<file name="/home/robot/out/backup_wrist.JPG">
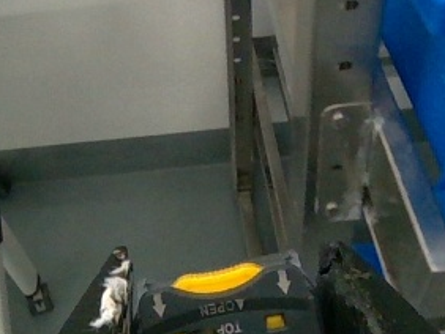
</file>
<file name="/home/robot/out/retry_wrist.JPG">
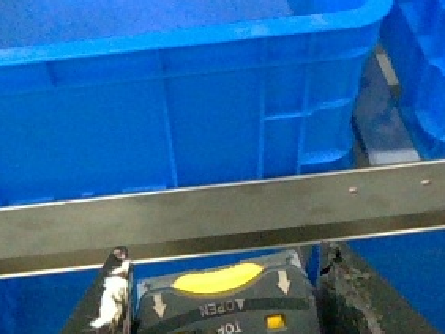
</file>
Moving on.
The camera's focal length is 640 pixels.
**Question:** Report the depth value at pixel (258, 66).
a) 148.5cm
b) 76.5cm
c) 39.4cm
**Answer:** c

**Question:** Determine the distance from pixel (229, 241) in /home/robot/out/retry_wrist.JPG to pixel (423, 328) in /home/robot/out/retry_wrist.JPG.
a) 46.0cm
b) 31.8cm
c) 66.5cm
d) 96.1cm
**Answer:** a

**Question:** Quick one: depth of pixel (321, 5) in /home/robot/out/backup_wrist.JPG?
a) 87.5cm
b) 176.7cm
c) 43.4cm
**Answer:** c

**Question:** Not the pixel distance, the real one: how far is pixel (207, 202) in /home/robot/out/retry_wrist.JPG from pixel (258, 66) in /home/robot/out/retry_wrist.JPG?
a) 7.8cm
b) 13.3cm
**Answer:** b

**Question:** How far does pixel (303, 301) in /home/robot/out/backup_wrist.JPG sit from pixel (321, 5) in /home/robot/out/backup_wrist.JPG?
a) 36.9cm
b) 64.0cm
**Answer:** a

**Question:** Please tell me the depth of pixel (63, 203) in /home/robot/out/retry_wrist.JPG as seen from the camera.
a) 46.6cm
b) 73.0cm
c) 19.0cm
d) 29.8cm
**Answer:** a

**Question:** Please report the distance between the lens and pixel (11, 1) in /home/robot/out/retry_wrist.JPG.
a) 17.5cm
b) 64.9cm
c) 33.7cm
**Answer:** b

